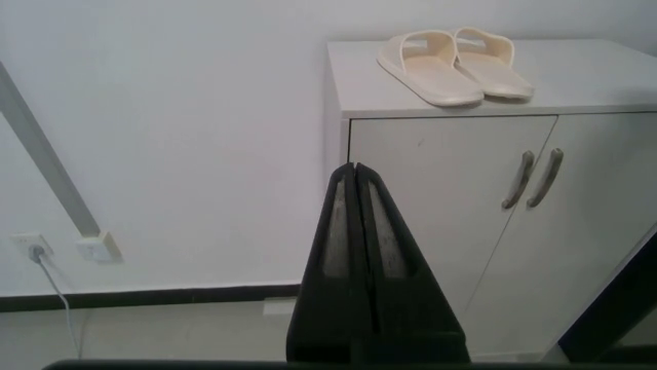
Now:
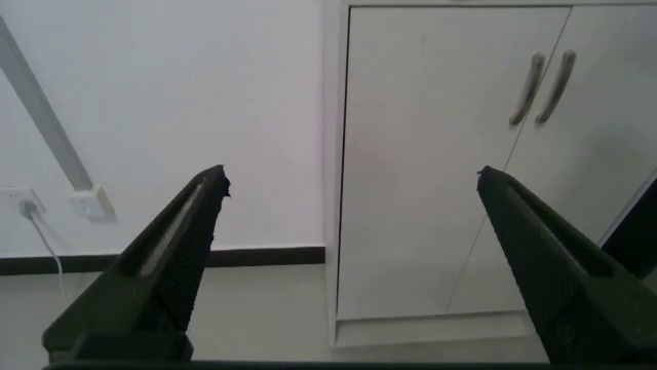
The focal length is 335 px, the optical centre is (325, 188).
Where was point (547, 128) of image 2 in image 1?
[538, 210]
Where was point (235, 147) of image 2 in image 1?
[238, 197]
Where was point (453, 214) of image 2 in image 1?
[448, 278]
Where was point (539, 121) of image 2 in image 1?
[530, 205]
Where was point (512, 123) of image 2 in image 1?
[505, 207]
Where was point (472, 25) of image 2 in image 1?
[466, 132]
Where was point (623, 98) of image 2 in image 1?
[609, 184]
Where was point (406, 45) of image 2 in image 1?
[403, 150]
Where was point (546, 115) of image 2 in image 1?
[537, 200]
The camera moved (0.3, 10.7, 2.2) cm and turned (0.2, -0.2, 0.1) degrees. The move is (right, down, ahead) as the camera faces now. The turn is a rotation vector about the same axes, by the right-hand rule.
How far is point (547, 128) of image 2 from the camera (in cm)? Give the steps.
Same point in image 1: (538, 210)
Lens distortion: small
Corrected for the turn = (538, 210) rotated by (-0.2, 0.2, -0.1) degrees = (540, 211)
Parallax in y = 211 − 128 = 83 px
Pixels from centre = 211 − 188 = 23 px
Depth = (focal length × move down − pixels from centre × move ahead) ÷ parallax = (335 × 10.7 − 23 × 2.2) ÷ 83 = (3584.5 − 50.6) ÷ 83 = 3533.9 ÷ 83 = 42.6 cm
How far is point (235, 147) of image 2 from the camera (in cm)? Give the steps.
Same point in image 1: (238, 197)
Lens distortion: small
Corrected for the turn = (238, 197) rotated by (-0.2, 0.2, -0.1) degrees = (239, 198)
Parallax in y = 198 − 147 = 51 px
Pixels from centre = 198 − 188 = 10 px
Depth = (focal length × move down − pixels from centre × move ahead) ÷ parallax = (335 × 10.7 − 10 × 2.2) ÷ 51 = (3584.5 − 22) ÷ 51 = 3562.5 ÷ 51 = 69.9 cm
